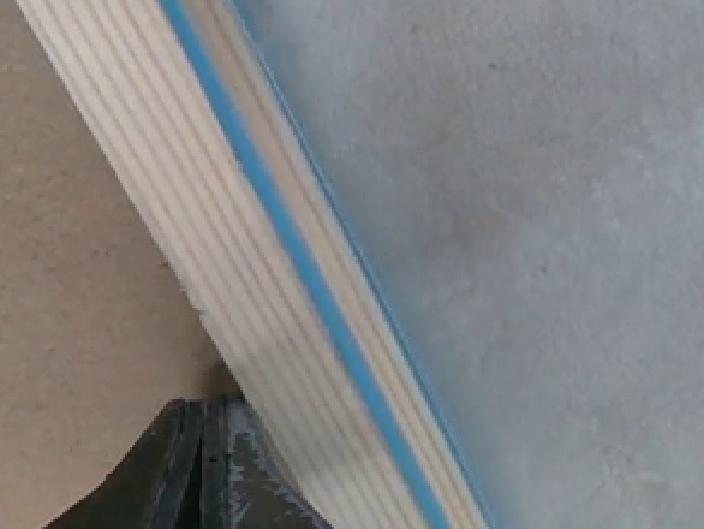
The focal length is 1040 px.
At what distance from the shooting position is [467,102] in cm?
13.9

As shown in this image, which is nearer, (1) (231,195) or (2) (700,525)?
(1) (231,195)

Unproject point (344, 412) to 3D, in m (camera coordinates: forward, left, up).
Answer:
(0.139, 0.001, -0.020)

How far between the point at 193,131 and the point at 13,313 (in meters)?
0.050

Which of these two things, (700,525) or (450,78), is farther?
(700,525)

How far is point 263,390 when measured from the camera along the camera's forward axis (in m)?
0.137

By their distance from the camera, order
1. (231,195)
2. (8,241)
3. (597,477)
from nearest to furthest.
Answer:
(231,195)
(8,241)
(597,477)

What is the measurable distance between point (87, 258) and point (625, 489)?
0.093m

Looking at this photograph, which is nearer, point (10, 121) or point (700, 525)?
point (10, 121)

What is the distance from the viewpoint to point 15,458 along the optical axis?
164mm

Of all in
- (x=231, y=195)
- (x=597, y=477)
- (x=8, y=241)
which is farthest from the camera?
(x=597, y=477)

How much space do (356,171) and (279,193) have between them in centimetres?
1.7

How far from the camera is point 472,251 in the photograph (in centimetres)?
14.9

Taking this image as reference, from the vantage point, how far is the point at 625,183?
0.145m

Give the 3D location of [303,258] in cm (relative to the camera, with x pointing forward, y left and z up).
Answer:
(13.1, 0.6, 0.1)

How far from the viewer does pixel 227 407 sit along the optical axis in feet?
0.449

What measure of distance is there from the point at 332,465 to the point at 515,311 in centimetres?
3.6

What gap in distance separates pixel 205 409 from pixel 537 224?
0.053m

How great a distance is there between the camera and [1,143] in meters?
0.135

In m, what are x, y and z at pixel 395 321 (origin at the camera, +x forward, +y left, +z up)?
(0.154, -0.006, -0.008)

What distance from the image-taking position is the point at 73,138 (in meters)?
0.135

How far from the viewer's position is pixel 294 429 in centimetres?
13.9
